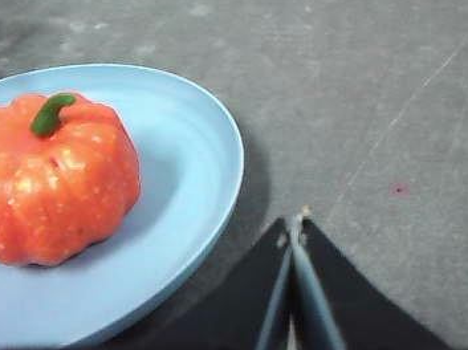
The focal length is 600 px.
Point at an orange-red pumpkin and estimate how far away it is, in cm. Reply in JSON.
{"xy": [41, 179], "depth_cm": 23.7}
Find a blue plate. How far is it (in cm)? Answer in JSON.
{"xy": [191, 146], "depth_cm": 32.4}
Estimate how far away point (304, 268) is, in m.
0.10
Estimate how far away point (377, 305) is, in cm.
9.0
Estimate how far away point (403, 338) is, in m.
0.08
